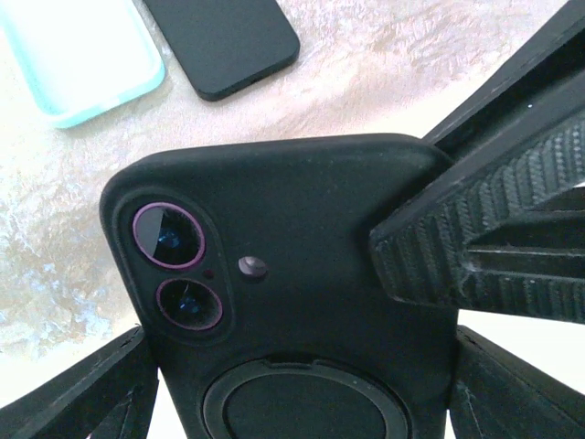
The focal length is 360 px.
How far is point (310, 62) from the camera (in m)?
0.223
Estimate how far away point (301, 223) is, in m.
0.073
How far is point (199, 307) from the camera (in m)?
0.085
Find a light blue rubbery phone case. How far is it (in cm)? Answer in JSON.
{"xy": [88, 57], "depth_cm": 21.1}
